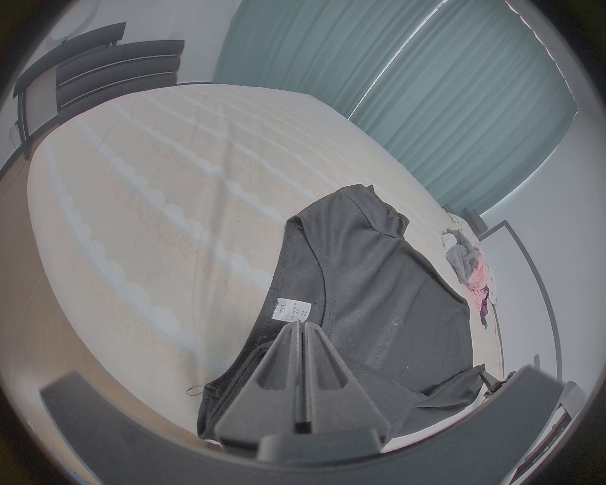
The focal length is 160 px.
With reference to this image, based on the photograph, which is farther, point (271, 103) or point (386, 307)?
point (271, 103)

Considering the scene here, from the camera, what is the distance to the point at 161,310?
94mm

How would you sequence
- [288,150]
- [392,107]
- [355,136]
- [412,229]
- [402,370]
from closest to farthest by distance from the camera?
[402,370] → [288,150] → [412,229] → [355,136] → [392,107]

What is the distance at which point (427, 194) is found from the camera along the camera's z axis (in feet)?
3.200

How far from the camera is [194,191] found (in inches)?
6.11

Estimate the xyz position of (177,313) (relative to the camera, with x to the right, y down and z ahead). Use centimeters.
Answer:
(-9.4, 5.3, 9.9)

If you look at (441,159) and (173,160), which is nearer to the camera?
(173,160)

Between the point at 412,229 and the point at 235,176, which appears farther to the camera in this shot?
the point at 412,229

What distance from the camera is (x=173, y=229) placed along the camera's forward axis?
0.416 ft

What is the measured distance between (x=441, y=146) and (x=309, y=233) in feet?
5.504

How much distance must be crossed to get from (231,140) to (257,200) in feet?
0.457

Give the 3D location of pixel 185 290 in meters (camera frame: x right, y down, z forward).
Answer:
(-0.093, 0.038, 0.110)

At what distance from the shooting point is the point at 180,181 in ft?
0.498

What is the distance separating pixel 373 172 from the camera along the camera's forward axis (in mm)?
486

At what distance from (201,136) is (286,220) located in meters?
0.197

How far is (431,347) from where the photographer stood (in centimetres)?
20.3

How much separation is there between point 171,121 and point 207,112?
0.089 meters

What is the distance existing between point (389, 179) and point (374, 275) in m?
0.490

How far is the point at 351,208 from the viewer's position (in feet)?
0.912

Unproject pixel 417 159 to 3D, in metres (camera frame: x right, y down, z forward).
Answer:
(1.047, -0.755, 1.201)

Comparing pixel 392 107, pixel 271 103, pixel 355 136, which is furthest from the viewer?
pixel 392 107

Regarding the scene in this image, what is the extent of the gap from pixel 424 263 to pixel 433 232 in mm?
314

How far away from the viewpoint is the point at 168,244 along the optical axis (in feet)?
0.390
